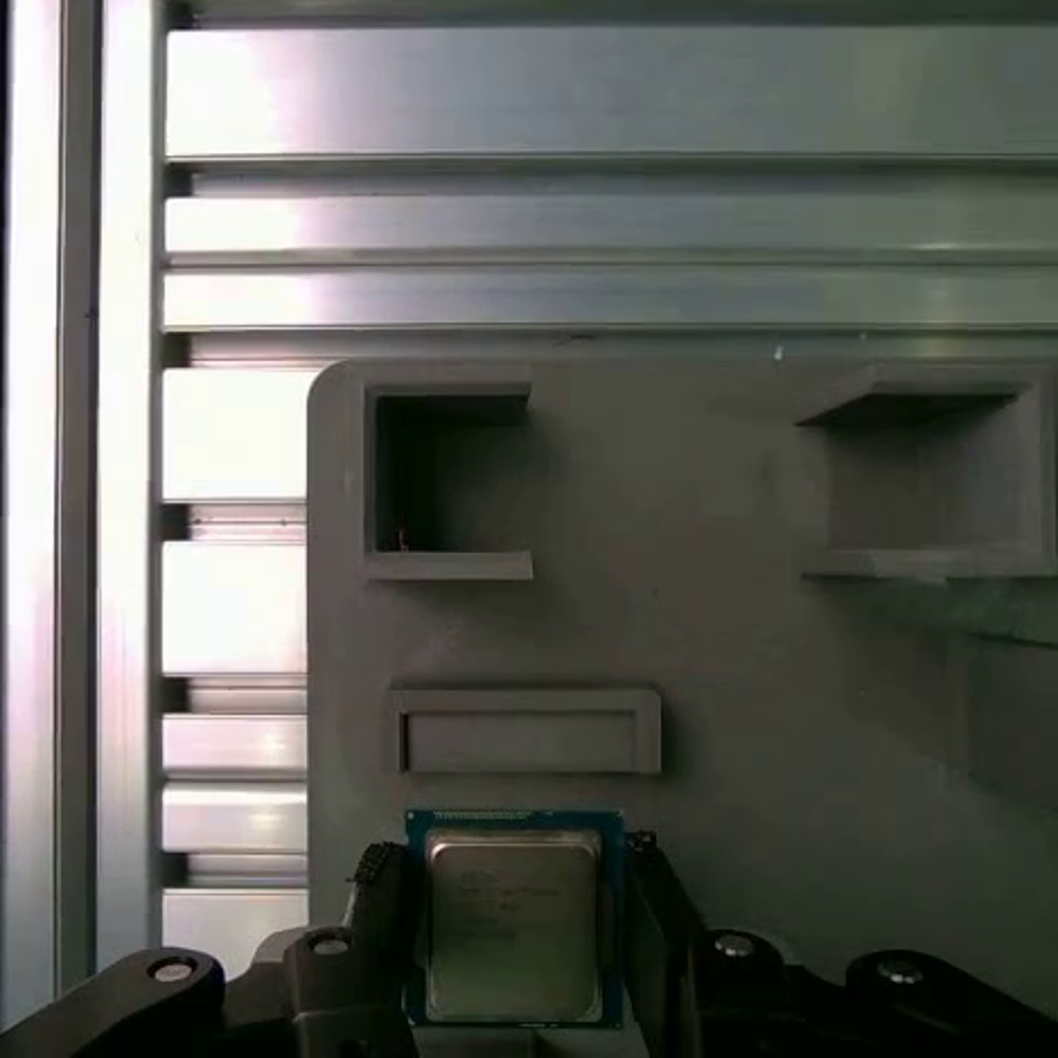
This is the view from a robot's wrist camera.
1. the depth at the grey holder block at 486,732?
Approximately 0.188 m.
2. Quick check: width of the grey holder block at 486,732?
I'd say 0.018 m.
